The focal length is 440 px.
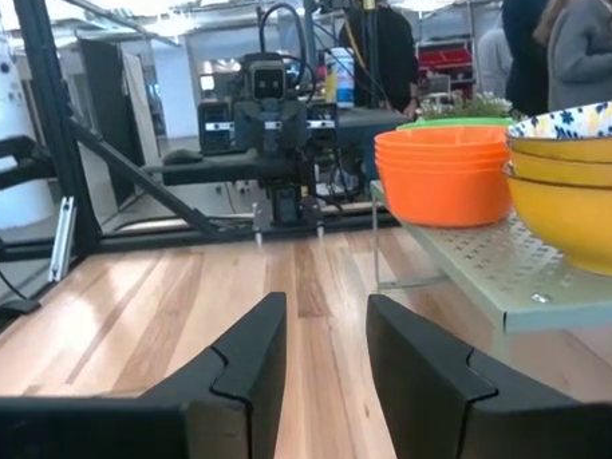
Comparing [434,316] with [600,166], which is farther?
[434,316]

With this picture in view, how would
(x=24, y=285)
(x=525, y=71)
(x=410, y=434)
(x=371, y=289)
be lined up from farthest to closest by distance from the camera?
(x=525, y=71), (x=24, y=285), (x=371, y=289), (x=410, y=434)

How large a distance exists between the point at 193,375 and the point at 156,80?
169.81 inches

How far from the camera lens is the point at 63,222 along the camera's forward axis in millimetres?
701

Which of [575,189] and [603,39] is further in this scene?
[603,39]

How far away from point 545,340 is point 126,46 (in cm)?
427.1

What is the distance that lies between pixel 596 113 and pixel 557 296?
0.454 ft

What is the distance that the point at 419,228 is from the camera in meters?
0.344

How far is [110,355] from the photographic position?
0.448 m

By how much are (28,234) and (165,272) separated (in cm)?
37.9

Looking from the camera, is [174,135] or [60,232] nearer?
[60,232]

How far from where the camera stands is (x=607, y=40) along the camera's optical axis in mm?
2109

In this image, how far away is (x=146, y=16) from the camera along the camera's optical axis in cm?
378.2

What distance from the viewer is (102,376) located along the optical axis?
413mm

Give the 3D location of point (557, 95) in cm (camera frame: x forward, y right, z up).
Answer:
(224.2, 126.8, 67.5)

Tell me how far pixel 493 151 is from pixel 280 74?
36.1 centimetres

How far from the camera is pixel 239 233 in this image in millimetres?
772

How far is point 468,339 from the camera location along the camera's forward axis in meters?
0.429

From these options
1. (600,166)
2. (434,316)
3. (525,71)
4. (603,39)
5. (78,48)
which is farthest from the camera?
(78,48)

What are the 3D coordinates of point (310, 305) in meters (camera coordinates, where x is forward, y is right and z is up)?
(0.520, 0.004, -0.092)

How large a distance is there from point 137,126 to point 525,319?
422.5 centimetres

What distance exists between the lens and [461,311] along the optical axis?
47.9 centimetres

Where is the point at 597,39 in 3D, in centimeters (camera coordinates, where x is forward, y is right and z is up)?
(211.3, 138.0, 90.0)
